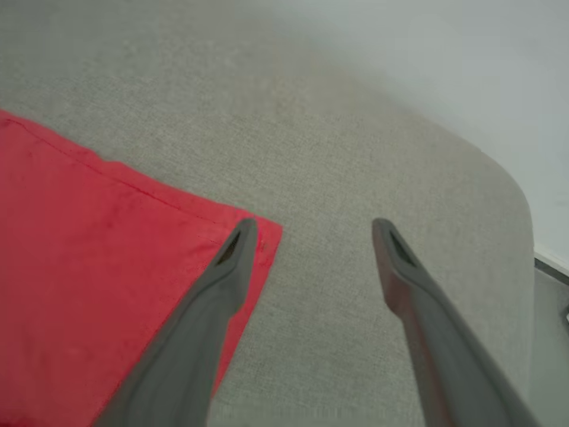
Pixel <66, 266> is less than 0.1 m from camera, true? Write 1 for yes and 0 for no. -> 0
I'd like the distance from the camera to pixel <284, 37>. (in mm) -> Depth: 321 mm.
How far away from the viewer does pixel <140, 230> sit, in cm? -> Approximately 20.8 cm.
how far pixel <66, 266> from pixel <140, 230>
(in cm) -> About 4.8 cm, straight-line.
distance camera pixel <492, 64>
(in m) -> About 0.380 m from the camera.
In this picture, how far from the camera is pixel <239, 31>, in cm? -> Pixel <239, 31> sits about 30.4 cm away.
